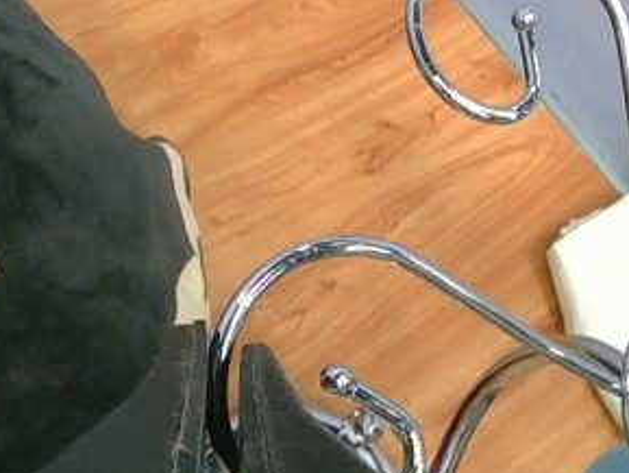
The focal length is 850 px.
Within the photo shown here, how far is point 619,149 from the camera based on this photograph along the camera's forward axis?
74.3 centimetres

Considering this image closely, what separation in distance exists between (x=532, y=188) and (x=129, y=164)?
411 mm

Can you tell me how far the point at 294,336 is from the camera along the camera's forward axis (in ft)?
1.738

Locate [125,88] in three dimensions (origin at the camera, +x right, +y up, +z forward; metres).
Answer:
(-0.127, 0.099, 0.560)

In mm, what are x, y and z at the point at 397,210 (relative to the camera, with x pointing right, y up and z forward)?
(56, 18, 601)

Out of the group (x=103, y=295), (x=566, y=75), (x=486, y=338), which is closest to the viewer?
(x=103, y=295)

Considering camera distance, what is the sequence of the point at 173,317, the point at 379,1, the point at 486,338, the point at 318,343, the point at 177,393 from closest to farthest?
the point at 177,393 < the point at 173,317 < the point at 318,343 < the point at 486,338 < the point at 379,1

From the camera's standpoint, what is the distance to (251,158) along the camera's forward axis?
0.574 m

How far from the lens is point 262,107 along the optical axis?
1.951 feet

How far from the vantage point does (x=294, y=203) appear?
1.875 feet

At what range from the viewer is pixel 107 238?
30.2cm

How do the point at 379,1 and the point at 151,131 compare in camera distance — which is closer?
the point at 151,131

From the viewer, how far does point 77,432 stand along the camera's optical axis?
0.307 m

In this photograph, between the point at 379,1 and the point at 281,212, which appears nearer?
the point at 281,212

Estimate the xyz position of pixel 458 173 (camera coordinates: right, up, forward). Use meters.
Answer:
(0.103, 0.046, 0.636)

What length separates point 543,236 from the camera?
0.641 meters

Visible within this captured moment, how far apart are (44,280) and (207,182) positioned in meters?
0.278

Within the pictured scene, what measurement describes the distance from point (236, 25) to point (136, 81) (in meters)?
0.096

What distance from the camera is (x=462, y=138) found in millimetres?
653

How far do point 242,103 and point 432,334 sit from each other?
0.202 metres

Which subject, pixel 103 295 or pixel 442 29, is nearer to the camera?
pixel 103 295

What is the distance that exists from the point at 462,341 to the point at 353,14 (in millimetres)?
266

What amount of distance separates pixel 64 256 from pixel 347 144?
34.7 cm
